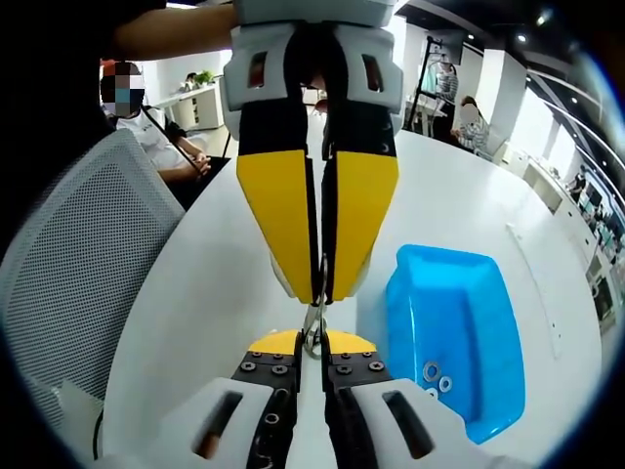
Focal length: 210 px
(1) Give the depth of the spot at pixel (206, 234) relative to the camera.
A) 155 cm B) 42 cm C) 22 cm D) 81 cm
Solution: C
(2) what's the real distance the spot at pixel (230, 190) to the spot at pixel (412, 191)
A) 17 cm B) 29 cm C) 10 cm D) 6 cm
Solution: B
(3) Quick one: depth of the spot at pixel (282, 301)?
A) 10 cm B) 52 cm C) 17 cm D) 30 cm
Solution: C
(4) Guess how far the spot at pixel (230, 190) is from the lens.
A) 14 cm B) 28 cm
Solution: B
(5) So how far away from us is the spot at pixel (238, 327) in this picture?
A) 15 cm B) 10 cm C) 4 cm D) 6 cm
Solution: A
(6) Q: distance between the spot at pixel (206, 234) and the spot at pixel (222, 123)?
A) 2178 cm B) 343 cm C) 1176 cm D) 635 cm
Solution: B
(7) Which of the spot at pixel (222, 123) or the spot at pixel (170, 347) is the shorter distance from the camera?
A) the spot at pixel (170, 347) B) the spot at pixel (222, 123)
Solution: A
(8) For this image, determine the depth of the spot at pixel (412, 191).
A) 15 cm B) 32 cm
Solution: B
